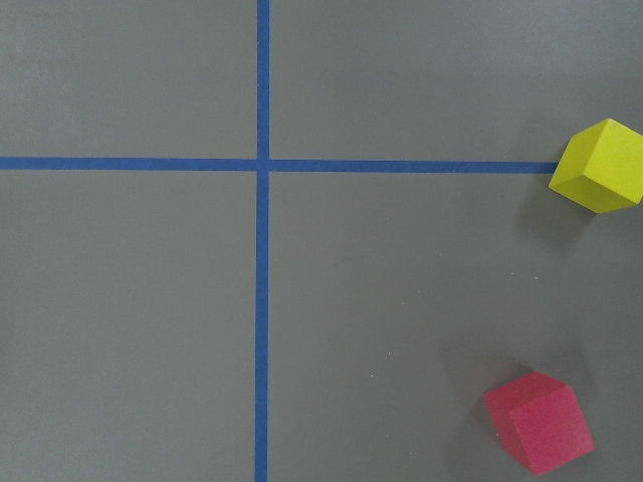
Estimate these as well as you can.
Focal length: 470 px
Could you estimate how far the spot at column 30, row 103 is from the camera? In centimeters, please. Round it. Digits only.
Answer:
38
Taking depth into account, what's the distance between the spot at column 475, row 31 and the spot at column 312, row 309? In centimeters, please. Round it. Digits only.
Answer:
28
Report the depth value at the spot at column 89, row 121. In centimeters, please. Round it. Digits only.
Answer:
38
